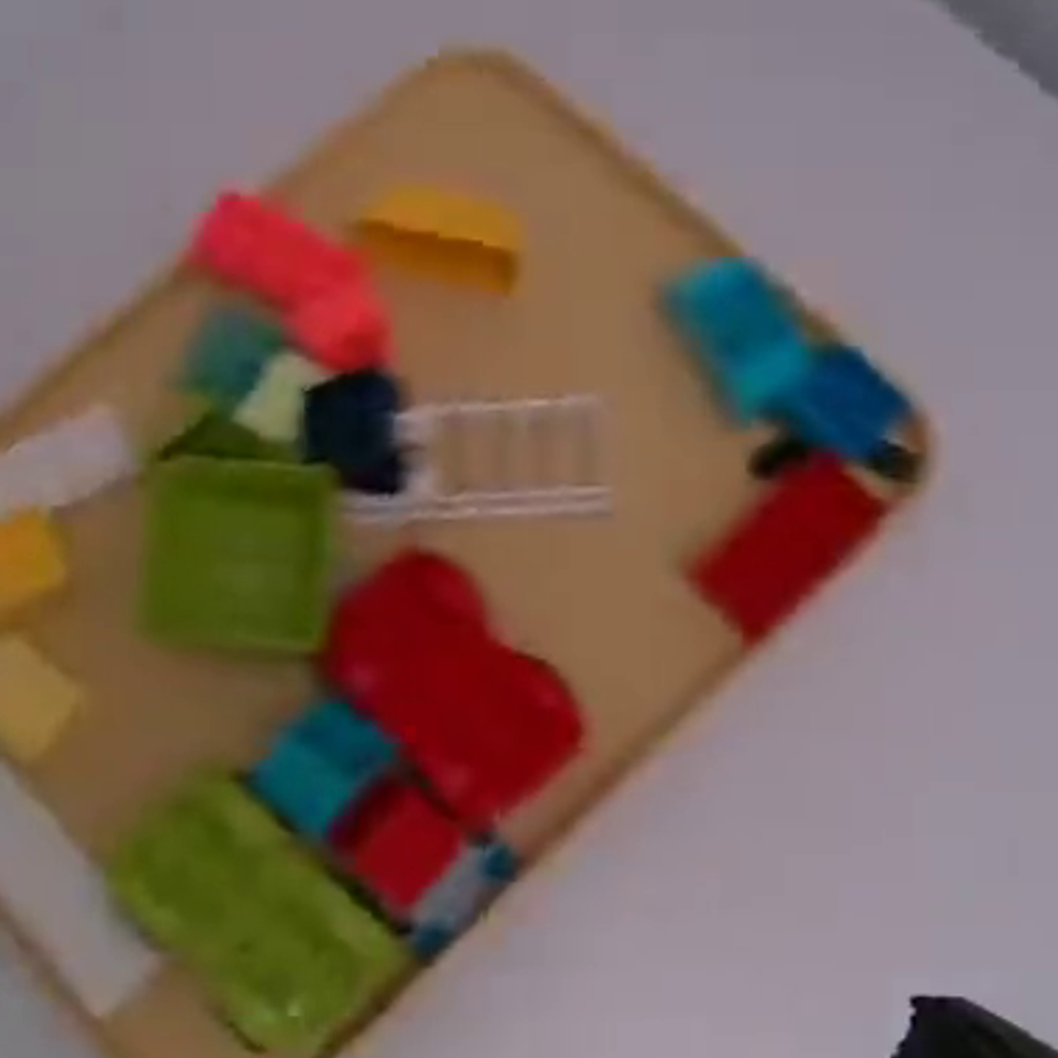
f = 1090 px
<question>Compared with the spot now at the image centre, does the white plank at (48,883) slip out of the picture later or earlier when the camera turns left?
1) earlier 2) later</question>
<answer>2</answer>
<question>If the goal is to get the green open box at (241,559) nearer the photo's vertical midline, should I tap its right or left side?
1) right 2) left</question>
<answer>2</answer>
